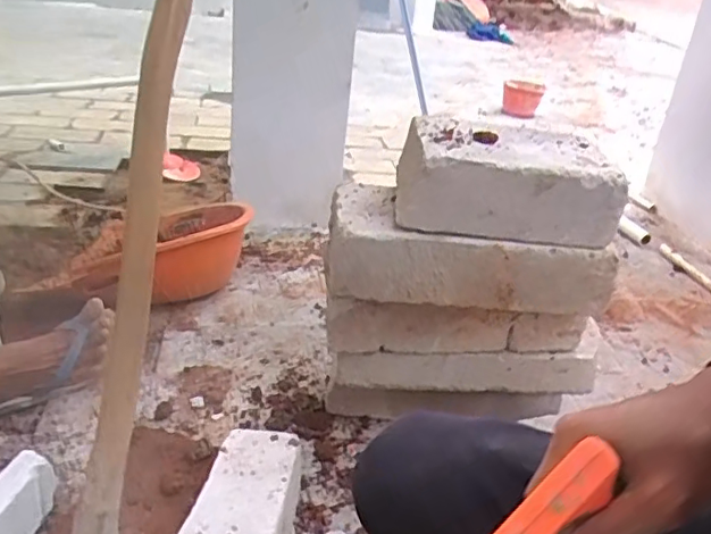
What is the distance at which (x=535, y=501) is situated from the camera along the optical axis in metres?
0.34

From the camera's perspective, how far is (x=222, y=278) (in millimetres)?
1454

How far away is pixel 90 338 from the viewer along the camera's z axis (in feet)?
3.62

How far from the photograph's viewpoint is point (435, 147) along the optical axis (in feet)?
2.68

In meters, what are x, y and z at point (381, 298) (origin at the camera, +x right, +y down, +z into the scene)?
(0.034, 0.042, 0.880)

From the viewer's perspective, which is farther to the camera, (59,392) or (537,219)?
(59,392)

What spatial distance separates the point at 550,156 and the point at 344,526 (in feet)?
1.88

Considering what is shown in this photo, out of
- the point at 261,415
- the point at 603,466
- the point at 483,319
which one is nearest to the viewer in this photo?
the point at 603,466

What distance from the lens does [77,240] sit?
1.76m

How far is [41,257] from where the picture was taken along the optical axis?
1685 mm

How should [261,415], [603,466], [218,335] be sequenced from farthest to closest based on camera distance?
[218,335] → [261,415] → [603,466]

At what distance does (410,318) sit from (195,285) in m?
0.62

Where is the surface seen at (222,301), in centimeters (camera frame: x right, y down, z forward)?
(-28.7, 7.4, 140.9)

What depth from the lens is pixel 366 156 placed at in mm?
2495

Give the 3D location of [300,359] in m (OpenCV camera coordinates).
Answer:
(-0.104, 0.174, 1.235)

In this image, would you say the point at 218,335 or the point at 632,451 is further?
the point at 218,335

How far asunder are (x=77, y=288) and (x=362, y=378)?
608 mm

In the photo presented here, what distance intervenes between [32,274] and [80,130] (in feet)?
4.00

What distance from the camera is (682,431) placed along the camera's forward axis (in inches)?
13.08

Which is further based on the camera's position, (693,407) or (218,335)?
(218,335)

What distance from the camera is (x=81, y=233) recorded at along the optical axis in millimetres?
1773

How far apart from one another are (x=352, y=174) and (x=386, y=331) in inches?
57.54

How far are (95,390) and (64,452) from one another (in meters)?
0.13
